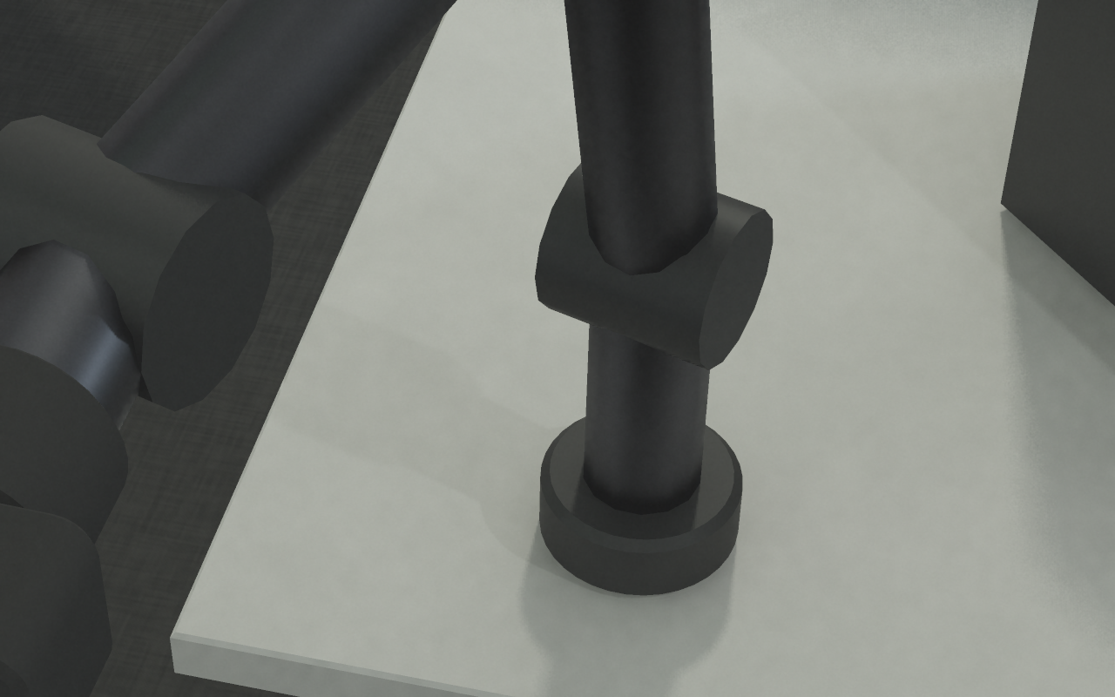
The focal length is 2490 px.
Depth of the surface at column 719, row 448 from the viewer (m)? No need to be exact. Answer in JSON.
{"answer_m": 1.08}
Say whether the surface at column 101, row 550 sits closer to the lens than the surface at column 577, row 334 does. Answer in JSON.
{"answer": false}
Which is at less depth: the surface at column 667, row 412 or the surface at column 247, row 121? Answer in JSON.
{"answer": "surface at column 247, row 121"}
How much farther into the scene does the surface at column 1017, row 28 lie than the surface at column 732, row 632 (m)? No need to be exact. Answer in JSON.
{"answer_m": 0.32}
